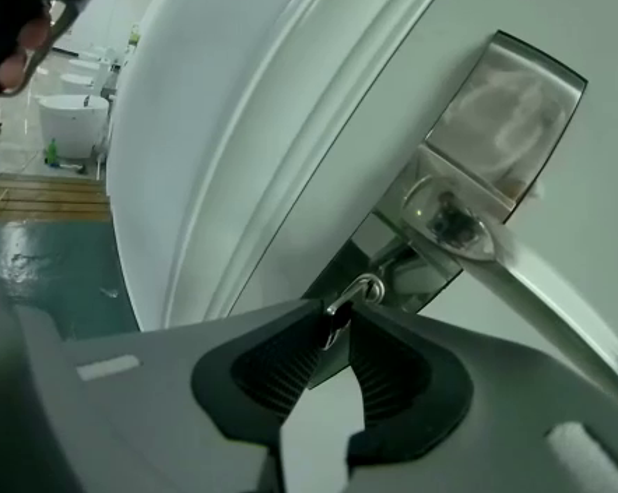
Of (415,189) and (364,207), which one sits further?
(364,207)

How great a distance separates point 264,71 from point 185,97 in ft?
0.889

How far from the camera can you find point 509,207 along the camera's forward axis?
0.250 ft

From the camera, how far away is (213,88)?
23.7 centimetres

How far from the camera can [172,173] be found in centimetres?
33.2

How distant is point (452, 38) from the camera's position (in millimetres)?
74

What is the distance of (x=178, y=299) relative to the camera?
1.046 ft

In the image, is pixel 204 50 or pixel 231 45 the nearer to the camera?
pixel 231 45

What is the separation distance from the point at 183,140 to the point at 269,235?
0.844ft

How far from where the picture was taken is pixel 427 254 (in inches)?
4.20

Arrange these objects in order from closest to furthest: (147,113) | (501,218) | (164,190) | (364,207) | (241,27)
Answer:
(501,218) → (364,207) → (241,27) → (164,190) → (147,113)

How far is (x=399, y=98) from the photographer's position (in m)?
0.107

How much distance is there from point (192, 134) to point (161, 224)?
7.79 inches

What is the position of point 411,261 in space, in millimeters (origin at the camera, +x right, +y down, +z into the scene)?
(58, 10, 113)

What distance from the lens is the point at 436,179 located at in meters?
0.094

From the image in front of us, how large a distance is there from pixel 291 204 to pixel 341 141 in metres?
0.066

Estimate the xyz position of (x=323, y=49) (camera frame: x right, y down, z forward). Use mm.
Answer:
(7, -151, 119)

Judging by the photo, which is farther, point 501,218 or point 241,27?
point 241,27

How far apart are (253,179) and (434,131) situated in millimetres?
152

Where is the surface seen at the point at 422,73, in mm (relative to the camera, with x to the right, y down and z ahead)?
(72, -109, 93)

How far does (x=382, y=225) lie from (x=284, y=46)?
0.170 m

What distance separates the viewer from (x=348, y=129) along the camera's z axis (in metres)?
0.132

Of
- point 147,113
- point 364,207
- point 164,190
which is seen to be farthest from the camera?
point 147,113
